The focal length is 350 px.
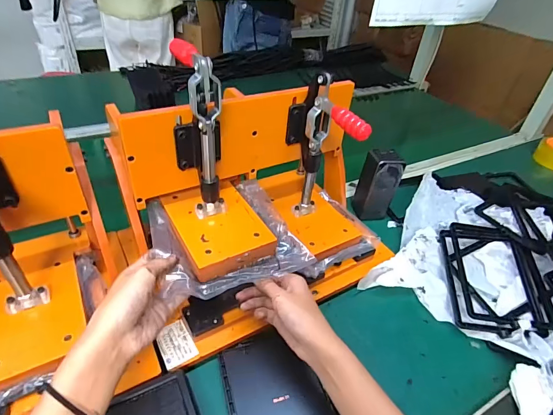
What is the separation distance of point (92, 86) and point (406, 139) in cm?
165.3

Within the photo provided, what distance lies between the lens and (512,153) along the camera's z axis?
3.082ft

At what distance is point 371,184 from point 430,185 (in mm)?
159

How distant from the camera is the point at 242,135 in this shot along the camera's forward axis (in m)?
0.458

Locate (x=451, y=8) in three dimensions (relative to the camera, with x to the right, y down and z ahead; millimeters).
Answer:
(303, -345, 603)

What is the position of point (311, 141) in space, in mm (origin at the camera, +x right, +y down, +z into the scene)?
(49, -91, 483)

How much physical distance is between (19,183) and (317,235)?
14.62 inches

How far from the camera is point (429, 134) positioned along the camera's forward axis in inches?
53.96

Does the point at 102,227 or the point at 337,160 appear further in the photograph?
the point at 337,160

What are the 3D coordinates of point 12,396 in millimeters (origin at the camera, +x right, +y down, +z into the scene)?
(-261, 187, 344)

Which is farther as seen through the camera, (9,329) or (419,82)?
(419,82)

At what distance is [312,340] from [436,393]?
19.2 centimetres

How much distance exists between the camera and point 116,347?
0.967 ft

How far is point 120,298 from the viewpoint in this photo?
307 millimetres

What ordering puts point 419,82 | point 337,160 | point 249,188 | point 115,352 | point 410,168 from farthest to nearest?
point 419,82
point 410,168
point 337,160
point 249,188
point 115,352

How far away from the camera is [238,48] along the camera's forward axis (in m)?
1.427

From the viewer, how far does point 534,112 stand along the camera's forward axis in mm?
983

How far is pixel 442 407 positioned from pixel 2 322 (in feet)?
1.683

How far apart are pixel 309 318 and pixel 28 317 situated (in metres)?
0.318

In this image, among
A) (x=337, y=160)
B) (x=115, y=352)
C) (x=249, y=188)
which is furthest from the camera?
(x=337, y=160)

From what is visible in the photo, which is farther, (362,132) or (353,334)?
(353,334)

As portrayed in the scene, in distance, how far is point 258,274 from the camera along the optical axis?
419 millimetres

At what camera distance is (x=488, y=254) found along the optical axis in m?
0.552
